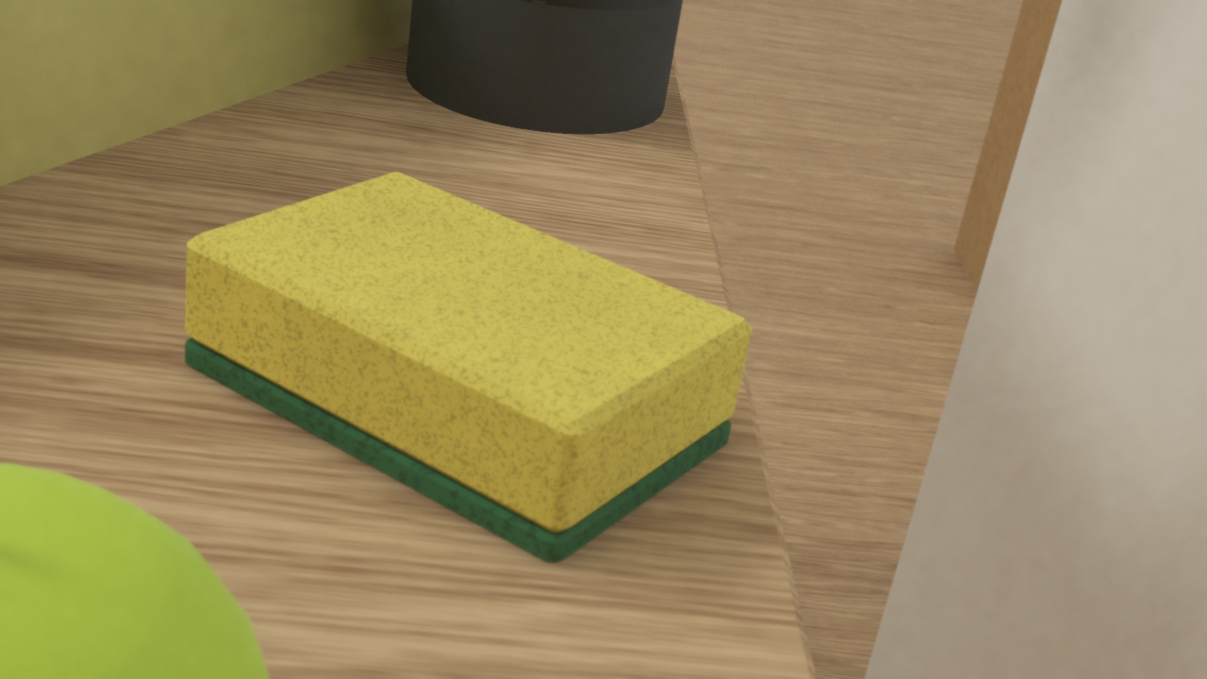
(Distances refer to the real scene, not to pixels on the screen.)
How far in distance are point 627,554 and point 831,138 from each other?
8.790 feet

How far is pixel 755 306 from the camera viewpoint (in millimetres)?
2129

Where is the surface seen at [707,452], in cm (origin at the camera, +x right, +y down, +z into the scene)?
(2.1, 2.3, 29.8)

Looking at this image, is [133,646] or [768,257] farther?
[768,257]

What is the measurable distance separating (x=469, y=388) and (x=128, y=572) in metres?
0.113

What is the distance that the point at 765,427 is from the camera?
181.9 centimetres

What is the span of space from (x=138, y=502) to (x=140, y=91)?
0.179 metres

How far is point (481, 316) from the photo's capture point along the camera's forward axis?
27.7 centimetres

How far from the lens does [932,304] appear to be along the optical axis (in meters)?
2.231

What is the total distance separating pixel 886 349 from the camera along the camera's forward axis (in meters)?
2.068

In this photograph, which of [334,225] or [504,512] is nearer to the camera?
[504,512]

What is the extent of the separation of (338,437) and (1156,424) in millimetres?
704

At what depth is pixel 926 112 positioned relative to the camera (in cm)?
312.3

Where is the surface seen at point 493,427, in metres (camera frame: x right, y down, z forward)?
(-0.019, 0.015, 0.256)

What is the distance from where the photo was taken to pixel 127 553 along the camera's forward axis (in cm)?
15.0

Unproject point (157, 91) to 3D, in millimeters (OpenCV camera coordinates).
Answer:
(-124, -69, 409)

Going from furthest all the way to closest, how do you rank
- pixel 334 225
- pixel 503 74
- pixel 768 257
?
pixel 768 257 > pixel 503 74 > pixel 334 225

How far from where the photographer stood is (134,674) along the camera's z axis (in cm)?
14.0

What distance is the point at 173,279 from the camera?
0.336m

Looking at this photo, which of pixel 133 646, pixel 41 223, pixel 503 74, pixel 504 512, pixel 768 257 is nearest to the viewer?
pixel 133 646

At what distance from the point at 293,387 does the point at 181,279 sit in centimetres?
6.8

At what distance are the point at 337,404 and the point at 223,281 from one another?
34mm
